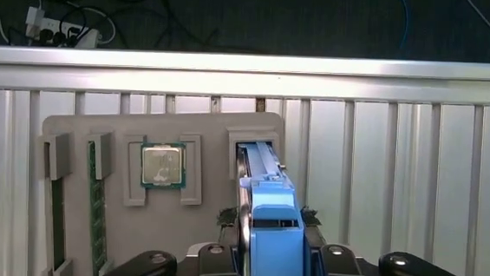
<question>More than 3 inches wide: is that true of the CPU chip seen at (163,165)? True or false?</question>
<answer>False.</answer>
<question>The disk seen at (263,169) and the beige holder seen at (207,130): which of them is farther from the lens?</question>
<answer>beige holder</answer>
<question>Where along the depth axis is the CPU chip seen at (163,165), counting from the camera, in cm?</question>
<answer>28.3</answer>
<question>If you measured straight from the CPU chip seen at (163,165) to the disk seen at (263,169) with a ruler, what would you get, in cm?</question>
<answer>13.1</answer>
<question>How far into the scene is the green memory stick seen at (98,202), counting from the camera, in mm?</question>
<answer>280</answer>
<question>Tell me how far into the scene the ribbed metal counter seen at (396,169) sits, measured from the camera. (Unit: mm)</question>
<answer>309</answer>
